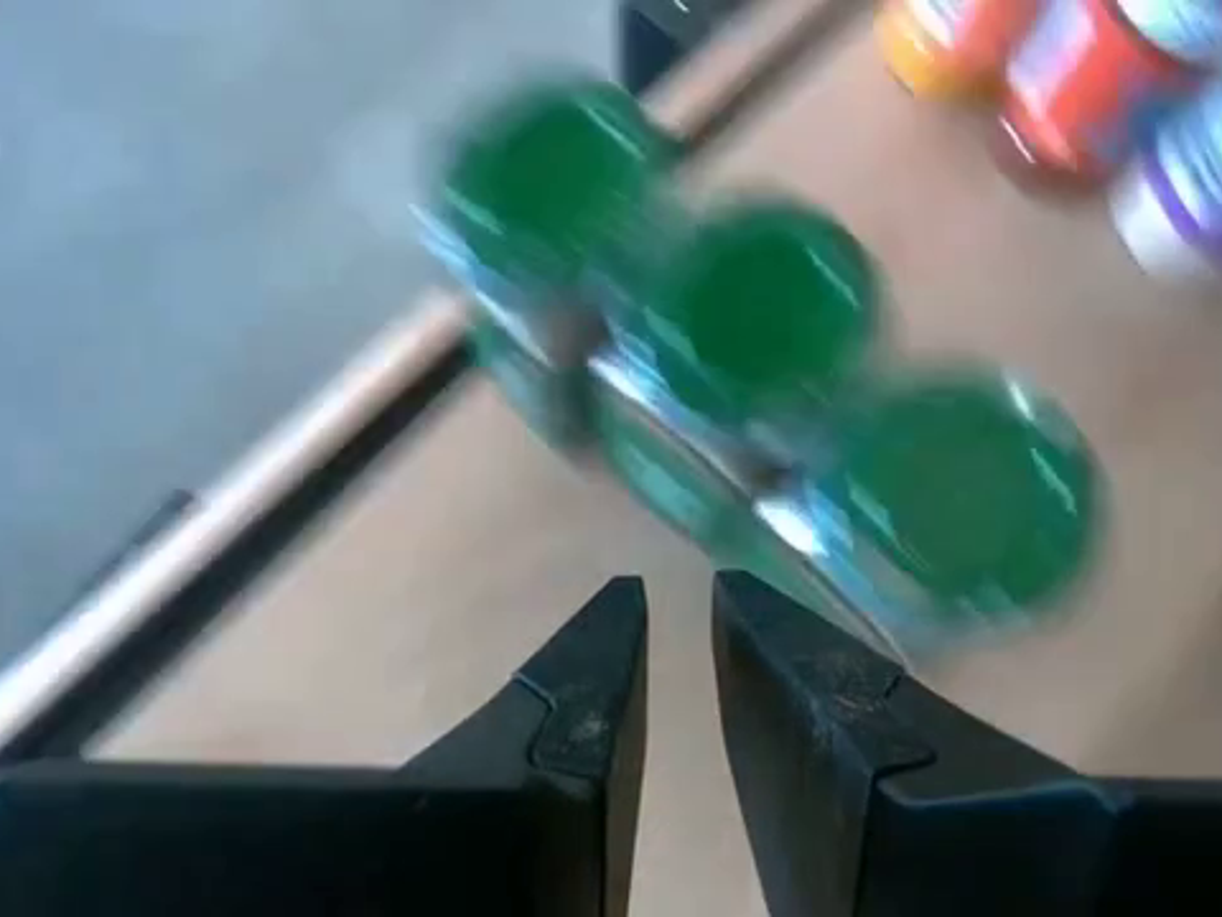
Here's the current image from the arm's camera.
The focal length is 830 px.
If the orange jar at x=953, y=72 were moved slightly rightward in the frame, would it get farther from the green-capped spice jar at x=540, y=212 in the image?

yes

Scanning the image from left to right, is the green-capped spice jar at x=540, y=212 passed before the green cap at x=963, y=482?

yes

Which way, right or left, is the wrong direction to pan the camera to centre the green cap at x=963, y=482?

left

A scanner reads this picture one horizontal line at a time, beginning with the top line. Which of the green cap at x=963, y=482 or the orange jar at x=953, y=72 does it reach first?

the orange jar

